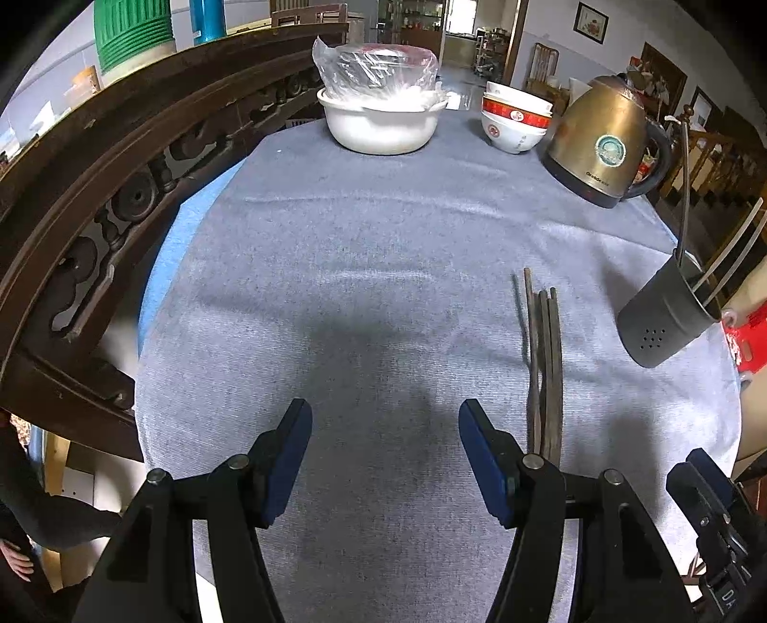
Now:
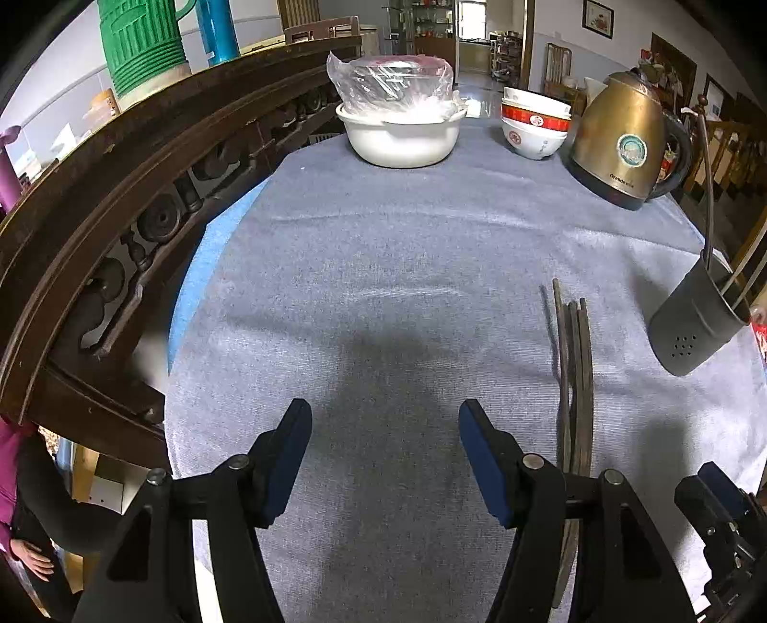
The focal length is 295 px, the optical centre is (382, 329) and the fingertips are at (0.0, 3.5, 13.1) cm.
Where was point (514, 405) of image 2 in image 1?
[485, 388]
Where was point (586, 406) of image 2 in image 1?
[556, 391]
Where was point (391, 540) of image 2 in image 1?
[365, 522]
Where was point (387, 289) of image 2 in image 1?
[359, 271]
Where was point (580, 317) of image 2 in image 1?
[550, 306]
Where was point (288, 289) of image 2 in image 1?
[260, 270]
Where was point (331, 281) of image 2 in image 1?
[303, 262]
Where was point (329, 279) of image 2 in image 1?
[301, 261]
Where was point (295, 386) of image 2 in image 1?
[266, 367]
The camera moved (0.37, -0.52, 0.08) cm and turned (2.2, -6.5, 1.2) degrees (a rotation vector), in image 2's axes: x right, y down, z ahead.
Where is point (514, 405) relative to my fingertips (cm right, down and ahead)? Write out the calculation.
In image 1: (485, 388)
Lens distortion: too large to triangulate
Depth: about 18.6 cm
Right of the camera: about 9.2 cm
Down from the camera: about 5.3 cm
Offset = (right, down, depth) - fingertips = (9.2, 5.3, 18.6) - (0.0, 3.5, 13.1) = (9.2, 1.8, 5.5) cm
Would the fingertips close on that exact spot? no
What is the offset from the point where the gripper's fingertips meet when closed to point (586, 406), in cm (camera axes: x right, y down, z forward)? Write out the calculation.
In image 1: (556, 391)
Lens distortion: too large to triangulate
Depth: about 17.4 cm
Right of the camera: about 15.0 cm
Down from the camera: about 5.7 cm
Offset = (right, down, depth) - fingertips = (15.0, 5.7, 17.4) - (0.0, 3.5, 13.1) = (15.0, 2.2, 4.3) cm
Would the fingertips close on that exact spot? no
